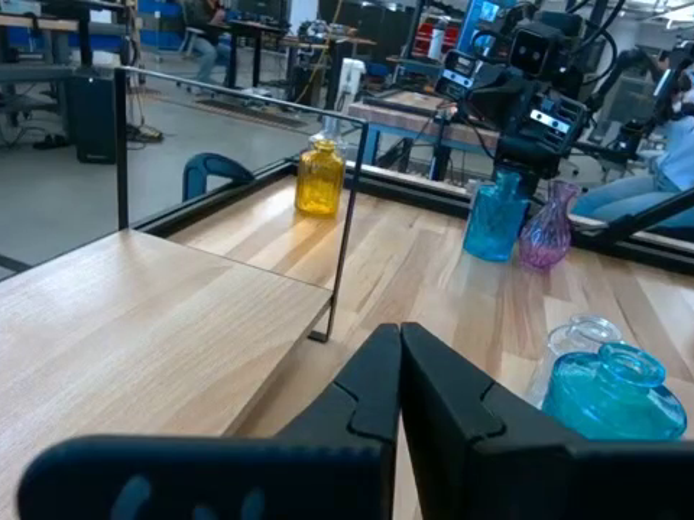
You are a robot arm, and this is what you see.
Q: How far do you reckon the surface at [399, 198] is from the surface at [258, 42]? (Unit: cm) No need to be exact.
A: 466 centimeters
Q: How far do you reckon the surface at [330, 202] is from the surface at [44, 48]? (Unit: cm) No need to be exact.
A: 388 centimeters
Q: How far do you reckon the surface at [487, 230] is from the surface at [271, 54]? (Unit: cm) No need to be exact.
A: 508 centimeters
